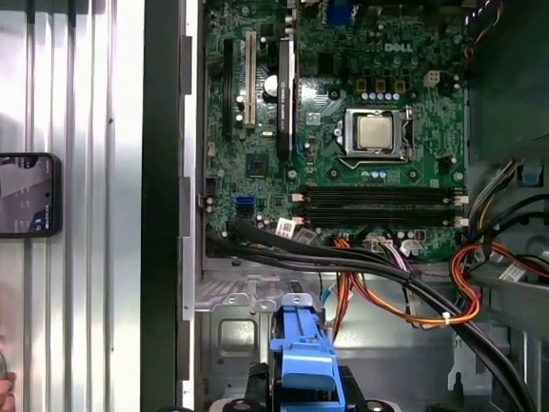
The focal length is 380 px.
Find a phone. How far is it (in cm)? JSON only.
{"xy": [16, 186], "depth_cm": 35.7}
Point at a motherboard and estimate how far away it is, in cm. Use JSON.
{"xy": [336, 97], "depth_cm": 35.7}
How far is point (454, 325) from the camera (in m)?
0.280
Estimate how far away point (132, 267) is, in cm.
37.1
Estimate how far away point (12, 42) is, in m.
0.372
